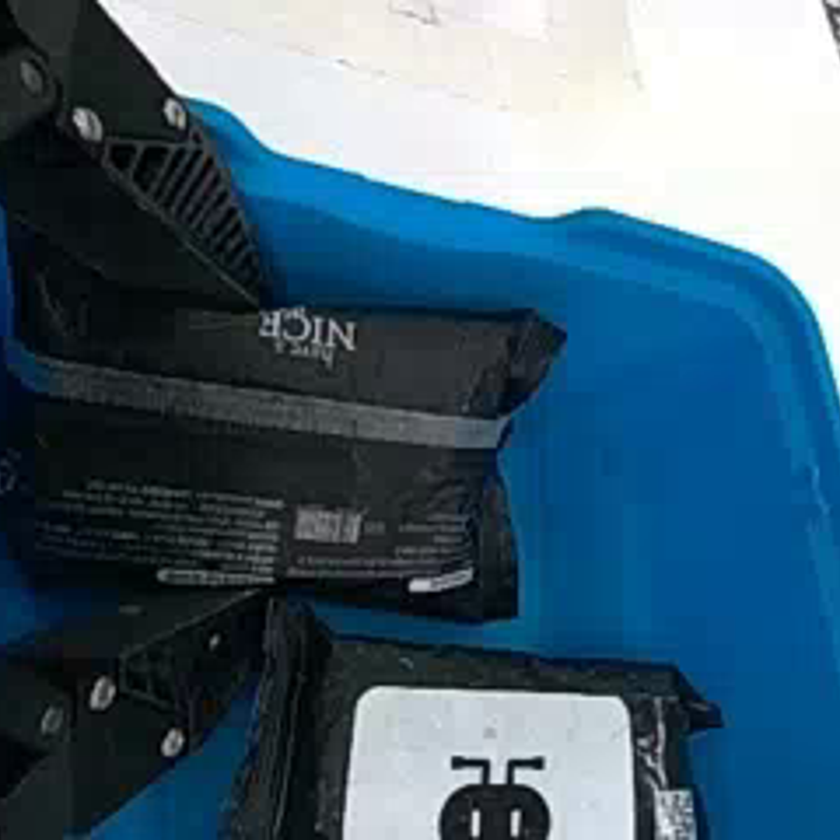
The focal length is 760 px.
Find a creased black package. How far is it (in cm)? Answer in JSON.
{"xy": [418, 743], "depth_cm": 16.5}
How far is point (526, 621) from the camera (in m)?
0.224
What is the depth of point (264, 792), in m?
0.163
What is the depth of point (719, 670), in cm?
21.3
